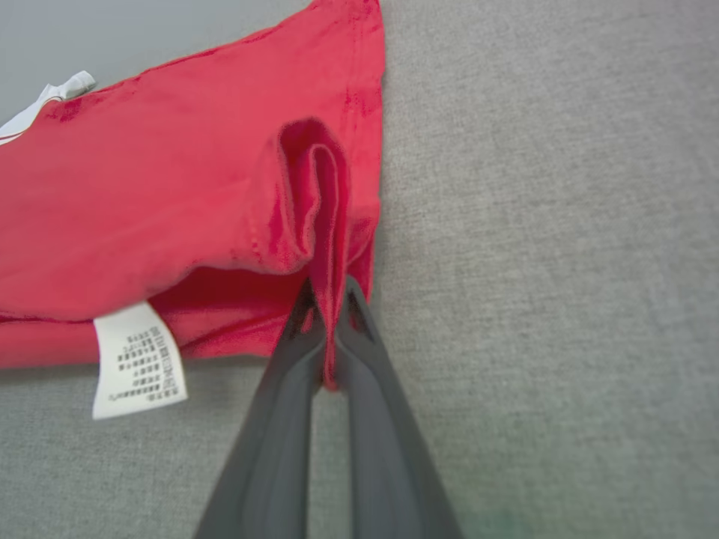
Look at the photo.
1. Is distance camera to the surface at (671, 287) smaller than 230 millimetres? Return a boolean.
true
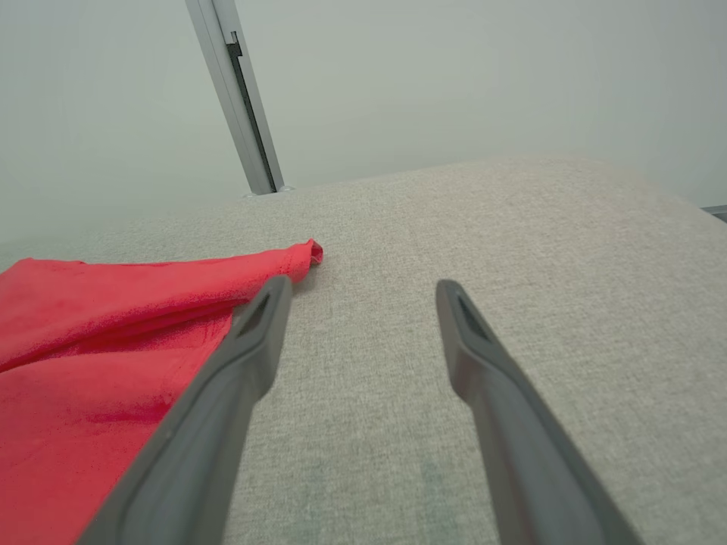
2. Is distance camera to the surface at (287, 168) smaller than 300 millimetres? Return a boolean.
false
